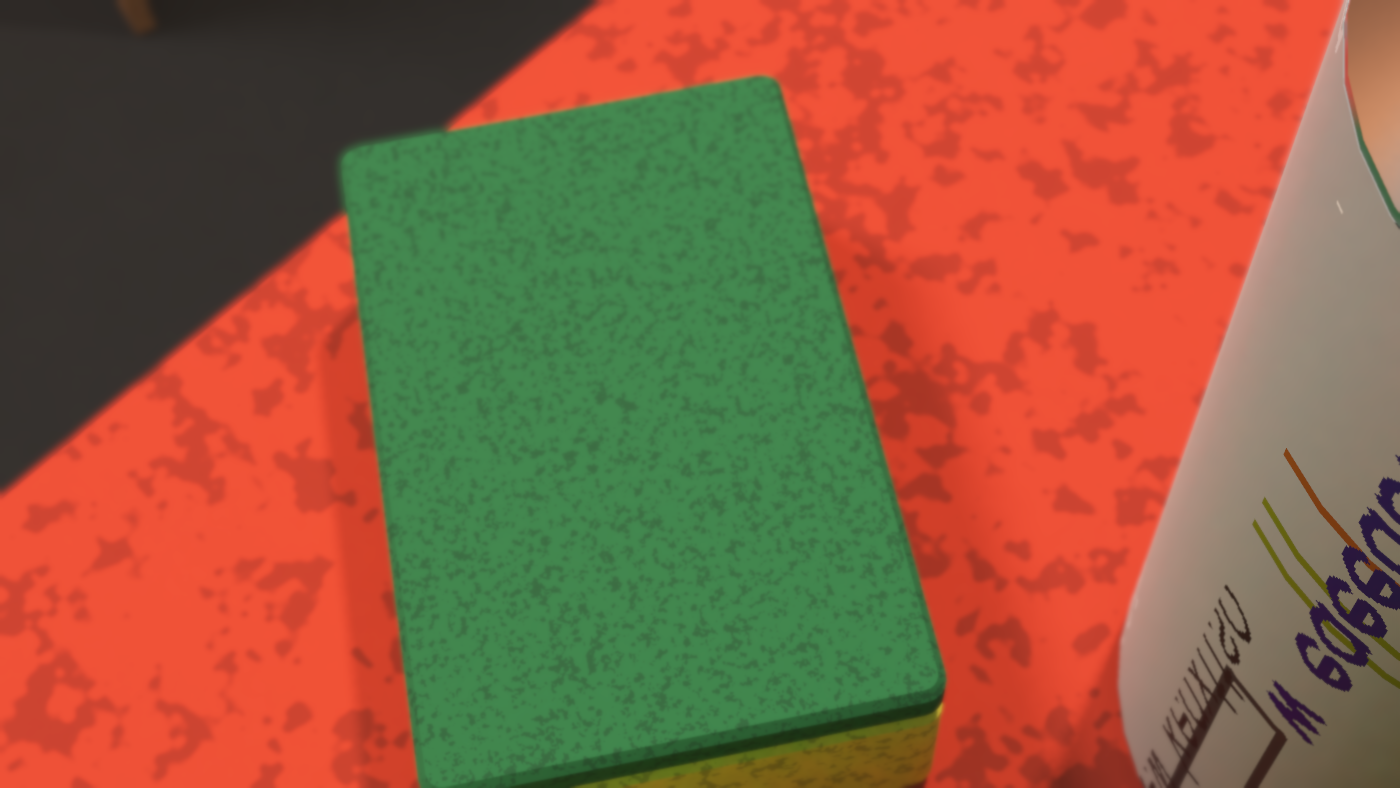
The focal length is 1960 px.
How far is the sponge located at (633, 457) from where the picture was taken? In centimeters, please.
~22.6 centimeters.
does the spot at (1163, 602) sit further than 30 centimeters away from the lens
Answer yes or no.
No.
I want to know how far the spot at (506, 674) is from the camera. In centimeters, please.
~21.3 centimeters.
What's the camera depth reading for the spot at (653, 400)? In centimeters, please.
~23.0 centimeters.
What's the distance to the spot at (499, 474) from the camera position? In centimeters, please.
~22.6 centimeters.
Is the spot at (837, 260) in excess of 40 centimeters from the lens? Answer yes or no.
No.
